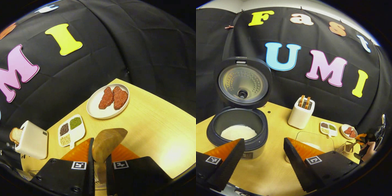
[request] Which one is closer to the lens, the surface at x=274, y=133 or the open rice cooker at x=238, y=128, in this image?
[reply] open rice cooker at x=238, y=128
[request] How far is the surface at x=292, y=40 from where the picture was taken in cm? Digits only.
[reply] 64.6
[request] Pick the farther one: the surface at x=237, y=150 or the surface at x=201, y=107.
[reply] surface at x=201, y=107
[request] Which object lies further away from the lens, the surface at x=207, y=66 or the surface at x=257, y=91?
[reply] surface at x=207, y=66
